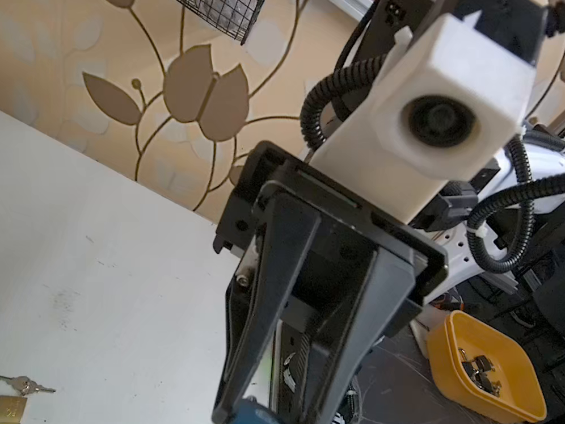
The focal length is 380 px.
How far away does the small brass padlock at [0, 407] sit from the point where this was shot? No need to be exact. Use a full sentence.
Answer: The depth of the small brass padlock at [0, 407] is 34 centimeters.
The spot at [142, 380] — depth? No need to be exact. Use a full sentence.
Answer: The camera is separated from the spot at [142, 380] by 43 centimeters.
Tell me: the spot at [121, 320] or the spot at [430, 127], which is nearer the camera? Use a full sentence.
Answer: Comparing the spot at [121, 320] and the spot at [430, 127], the smaller distance from the camera belongs to the spot at [430, 127].
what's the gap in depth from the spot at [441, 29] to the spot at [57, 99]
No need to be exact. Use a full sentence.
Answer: The offset in depth of the spot at [57, 99] relative to the spot at [441, 29] is 59 centimeters.
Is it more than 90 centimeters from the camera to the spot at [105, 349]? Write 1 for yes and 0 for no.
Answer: 0
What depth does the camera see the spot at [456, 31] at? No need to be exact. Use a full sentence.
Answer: The photo places the spot at [456, 31] at a depth of 11 centimeters.
